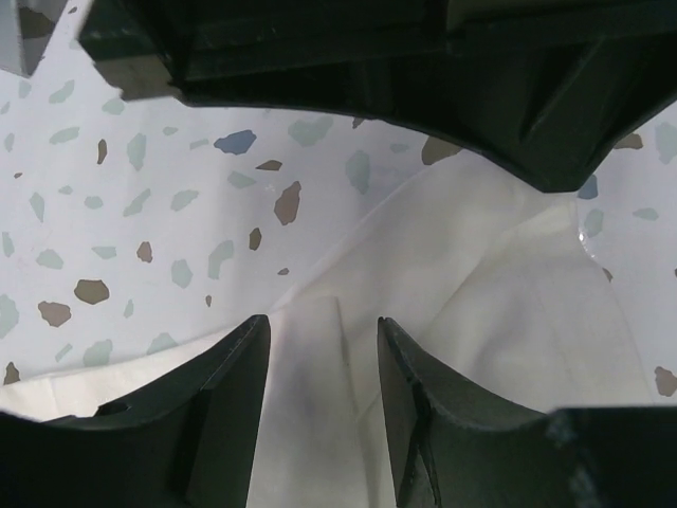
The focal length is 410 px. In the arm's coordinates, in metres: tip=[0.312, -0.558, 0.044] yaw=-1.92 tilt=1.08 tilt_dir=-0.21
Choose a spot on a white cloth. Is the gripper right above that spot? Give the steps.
White cloth: at (482, 270)
Going straight down, the gripper lands at: (341, 329)
Gap right in the picture: about 0.059 m
Gap up in the picture: about 0.023 m
Picture right, in the arm's axes = (cos(yaw), sin(yaw)) = (cos(-1.92), sin(-1.92)) = (-0.342, -0.940)
Picture up, in the arm's axes = (-sin(yaw), cos(yaw)) = (0.940, -0.342)
Move = gap right * picture right + gap up * picture up = 0.059 * (-0.342, -0.940) + 0.023 * (0.940, -0.342) = (0.001, -0.063) m
Target = tip + move = (0.312, -0.558) + (0.001, -0.063) = (0.313, -0.621) m
Distance to move = sqrt(0.001^2 + (-0.063)^2) = 0.063 m
Lined up (within 0.02 m)? 0.063 >= 0.02, so no
